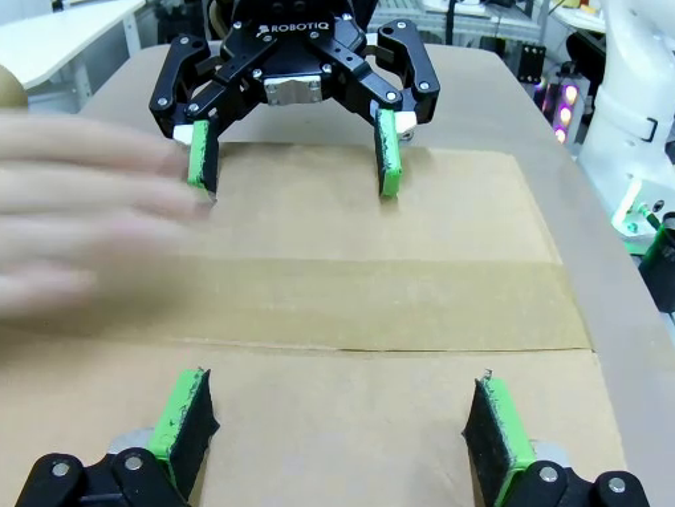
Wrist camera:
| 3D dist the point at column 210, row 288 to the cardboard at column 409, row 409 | 9 cm |
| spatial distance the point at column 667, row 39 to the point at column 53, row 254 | 63 cm |
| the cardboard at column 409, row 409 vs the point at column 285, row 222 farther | The point at column 285, row 222 |
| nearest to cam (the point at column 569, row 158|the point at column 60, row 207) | The point at column 60, row 207 |
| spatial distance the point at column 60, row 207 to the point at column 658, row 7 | 60 cm |
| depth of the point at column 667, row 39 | 44 cm |
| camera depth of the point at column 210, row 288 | 19 cm |
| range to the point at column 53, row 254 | 14 cm |
